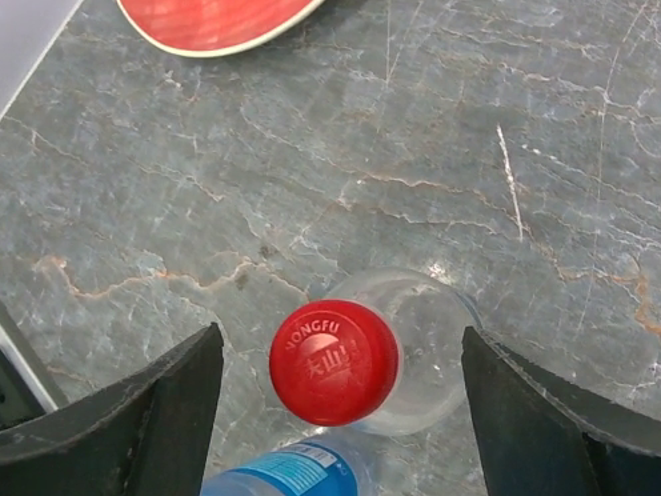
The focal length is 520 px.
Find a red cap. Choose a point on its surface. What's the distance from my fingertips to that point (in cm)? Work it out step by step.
Where the fingertips would meet: at (342, 340), depth ~ 14.9 cm
Red cap: at (335, 350), depth ~ 12.6 cm
Ahead = object depth - fingertip depth = 12.6 - 14.9 = -2.3 cm
Right of the fingertips ~ -0.2 cm
Down from the fingertips ~ -0.1 cm
Total distance = sqrt(ahead**2 + right**2 + down**2) = sqrt((-2.3)**2 + (-0.2)**2 + (-0.1)**2) = 2.3 cm
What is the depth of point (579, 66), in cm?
28.6
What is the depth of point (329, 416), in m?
0.127
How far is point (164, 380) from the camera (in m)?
0.104
